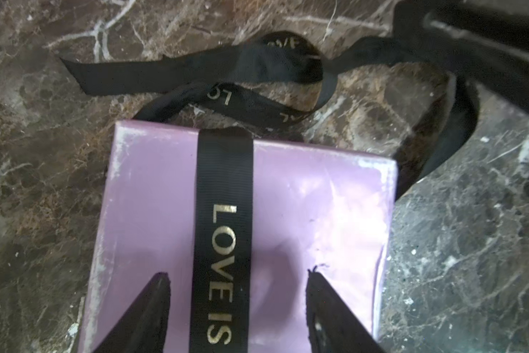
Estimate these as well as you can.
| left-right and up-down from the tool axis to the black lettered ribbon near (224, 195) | Left: 0.6 centimeters, up: 2.3 centimeters. |
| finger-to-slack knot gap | 15.7 centimeters. |
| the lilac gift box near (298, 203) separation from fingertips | 4.1 centimeters. |
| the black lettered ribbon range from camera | 10.7 centimeters. |
